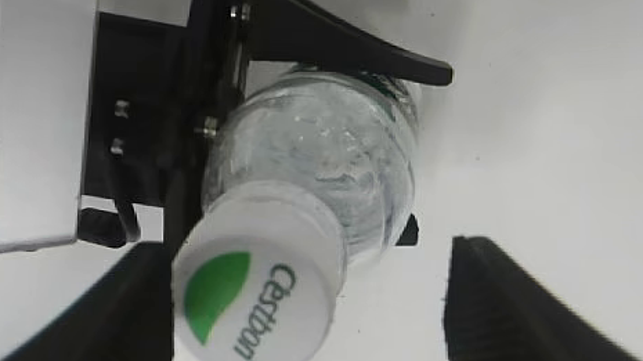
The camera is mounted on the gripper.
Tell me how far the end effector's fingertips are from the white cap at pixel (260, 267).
The gap from the gripper tips to the white cap at pixel (260, 267) is around 1.3 centimeters.

